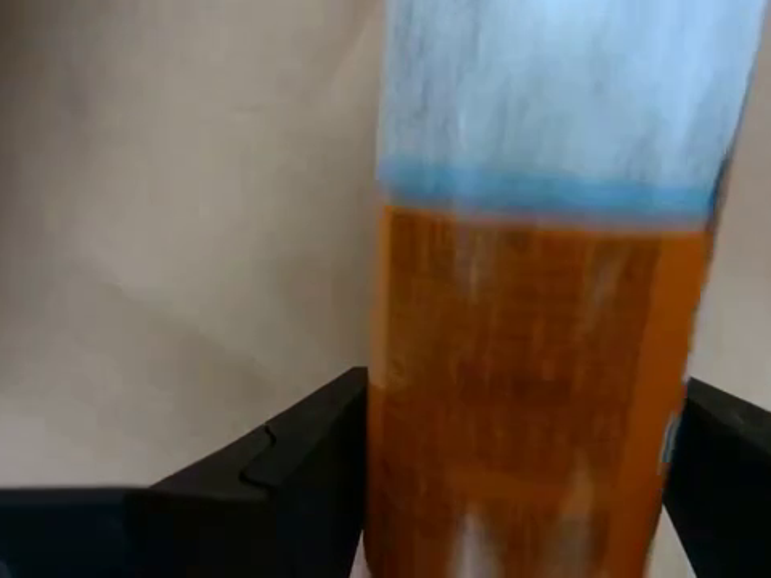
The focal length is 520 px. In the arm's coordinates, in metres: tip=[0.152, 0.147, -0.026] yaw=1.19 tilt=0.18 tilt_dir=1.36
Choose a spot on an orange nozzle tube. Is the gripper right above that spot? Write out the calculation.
Orange nozzle tube: pixel (529, 386)
Going straight down, the gripper lands at: (508, 378)
Gap right in the picture ≈ -0.008 m, after correcting for the viewing angle (in raw pixels, the point is right of the landing spot)
Gap up in the picture ≈ 0.019 m
Picture right, in the arm's axes = (cos(yaw), sin(yaw)) = (cos(1.19), sin(1.19)) = (0.372, 0.928)
Picture up, in the arm's axes = (-sin(yaw), cos(yaw)) = (-0.928, 0.372)
Move = gap right · picture right + gap up · picture up = -0.008 · (0.372, 0.928) + 0.019 · (-0.928, 0.372) = (-0.021, 0.000) m
New position = tip + move = (0.152, 0.147) + (-0.021, 0.000) = (0.131, 0.147) m
Distance to move = √((-0.021)² + 0.000²) = 0.021 m
Lined up (within 0.02 m)? 0.021 ≥ 0.02, so no
